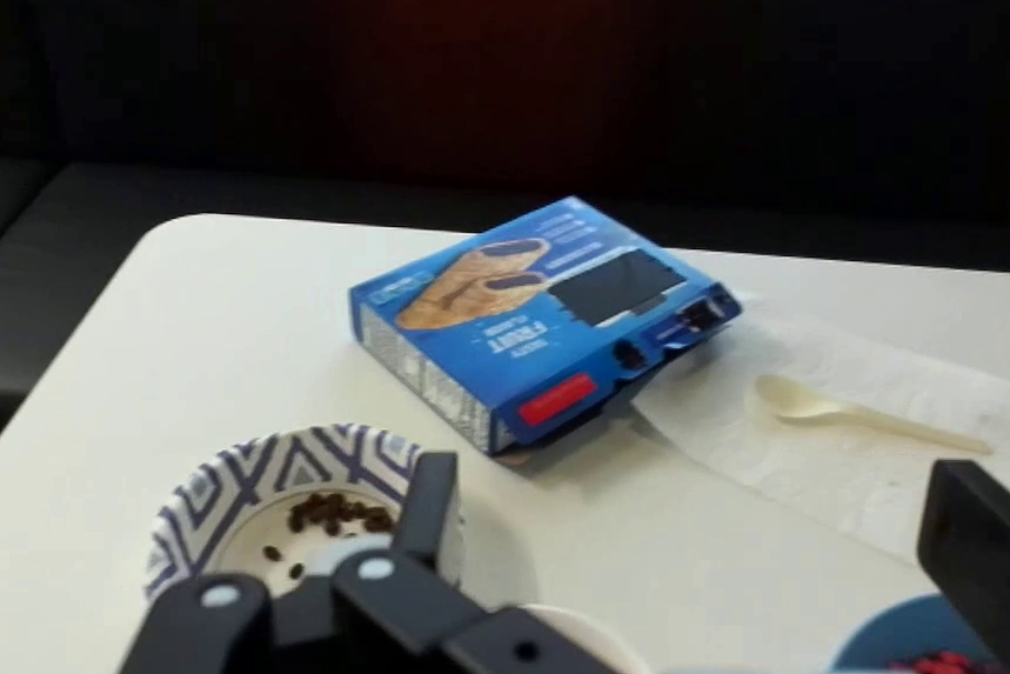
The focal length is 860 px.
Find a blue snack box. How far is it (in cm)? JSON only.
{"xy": [535, 315], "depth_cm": 52.4}
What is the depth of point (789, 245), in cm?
107.6
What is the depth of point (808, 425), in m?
0.526
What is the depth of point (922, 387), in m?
0.558
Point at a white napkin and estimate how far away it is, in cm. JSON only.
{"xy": [843, 471], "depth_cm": 50.1}
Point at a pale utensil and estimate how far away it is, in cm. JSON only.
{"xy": [796, 404], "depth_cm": 53.4}
